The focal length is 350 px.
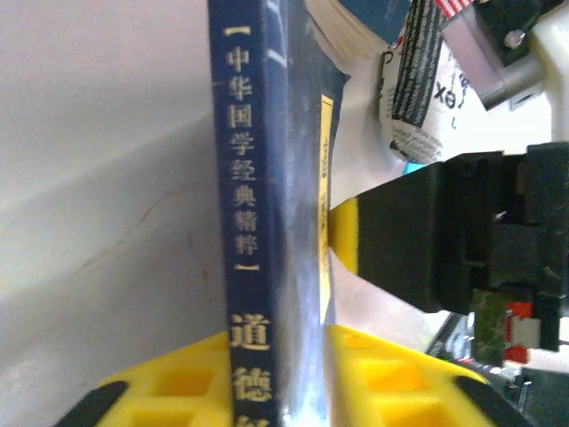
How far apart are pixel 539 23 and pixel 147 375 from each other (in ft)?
0.509

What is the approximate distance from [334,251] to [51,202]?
111mm

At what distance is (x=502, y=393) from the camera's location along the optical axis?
0.304 metres

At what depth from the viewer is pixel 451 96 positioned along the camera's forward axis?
20.6 cm

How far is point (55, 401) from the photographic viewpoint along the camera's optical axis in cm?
10.2

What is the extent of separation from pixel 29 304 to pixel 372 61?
19.8 cm

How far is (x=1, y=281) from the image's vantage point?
89 mm

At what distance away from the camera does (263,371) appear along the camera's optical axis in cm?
5.3

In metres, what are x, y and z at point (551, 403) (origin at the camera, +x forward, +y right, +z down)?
(0.267, 0.205, 0.146)

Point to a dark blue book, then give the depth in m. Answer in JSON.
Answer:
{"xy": [253, 178], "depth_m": 0.049}

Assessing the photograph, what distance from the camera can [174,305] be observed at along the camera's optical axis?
12.7 cm

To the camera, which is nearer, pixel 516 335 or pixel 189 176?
pixel 516 335

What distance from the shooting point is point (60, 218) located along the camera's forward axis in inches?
3.81

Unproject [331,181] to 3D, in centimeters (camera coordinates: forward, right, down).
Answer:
(18.2, 2.4, -1.6)

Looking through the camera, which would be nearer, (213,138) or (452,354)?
(213,138)

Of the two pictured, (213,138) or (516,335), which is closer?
(516,335)

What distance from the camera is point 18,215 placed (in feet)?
0.295

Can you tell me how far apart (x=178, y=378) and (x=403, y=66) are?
19.5cm
